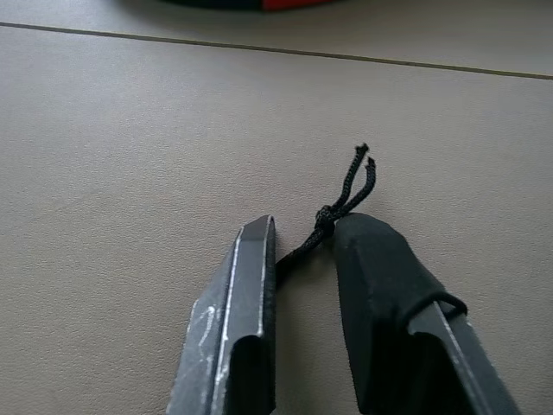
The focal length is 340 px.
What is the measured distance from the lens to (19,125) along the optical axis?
12.8cm

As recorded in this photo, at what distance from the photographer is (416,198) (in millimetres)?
107

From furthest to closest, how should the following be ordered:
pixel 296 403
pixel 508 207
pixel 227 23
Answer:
pixel 227 23 → pixel 508 207 → pixel 296 403

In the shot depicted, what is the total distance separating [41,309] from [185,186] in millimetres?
51

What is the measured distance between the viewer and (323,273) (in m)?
0.095

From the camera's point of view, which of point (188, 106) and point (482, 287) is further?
point (188, 106)

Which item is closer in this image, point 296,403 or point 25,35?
point 296,403

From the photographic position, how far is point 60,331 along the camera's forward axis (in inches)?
3.42

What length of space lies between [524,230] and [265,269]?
0.082 meters

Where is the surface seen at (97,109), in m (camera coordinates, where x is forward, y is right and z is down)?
(0.131, -0.066, -0.039)

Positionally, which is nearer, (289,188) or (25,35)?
(289,188)

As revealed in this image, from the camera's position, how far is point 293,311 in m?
0.088

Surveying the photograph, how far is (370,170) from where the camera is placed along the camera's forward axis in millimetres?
108

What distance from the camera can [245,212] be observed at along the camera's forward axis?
0.106m

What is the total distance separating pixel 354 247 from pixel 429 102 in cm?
8.2

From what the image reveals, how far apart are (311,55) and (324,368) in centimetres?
12.0

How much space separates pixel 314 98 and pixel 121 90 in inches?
3.00

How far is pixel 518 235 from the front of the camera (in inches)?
3.96

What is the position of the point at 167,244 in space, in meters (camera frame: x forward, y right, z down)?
(0.100, -0.030, 0.009)

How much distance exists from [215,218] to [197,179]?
0.017 meters

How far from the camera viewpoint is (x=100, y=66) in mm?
145

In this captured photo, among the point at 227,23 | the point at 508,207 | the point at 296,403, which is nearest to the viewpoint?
the point at 296,403

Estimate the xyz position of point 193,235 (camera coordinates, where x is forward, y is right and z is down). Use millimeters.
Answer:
(102, -23, 7)
